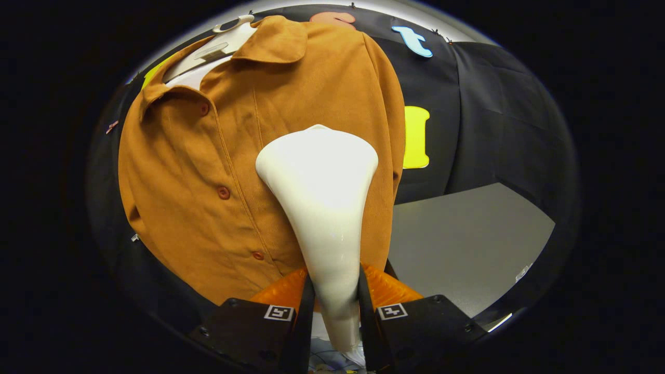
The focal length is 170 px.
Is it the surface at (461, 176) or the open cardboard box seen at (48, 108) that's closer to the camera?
I can't see the open cardboard box here.
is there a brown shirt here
yes
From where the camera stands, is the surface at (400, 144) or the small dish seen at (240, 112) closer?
No small dish in view, so I can't say.
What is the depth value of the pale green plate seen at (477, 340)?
I'd need a view that shows the pale green plate, and this one doesn't.
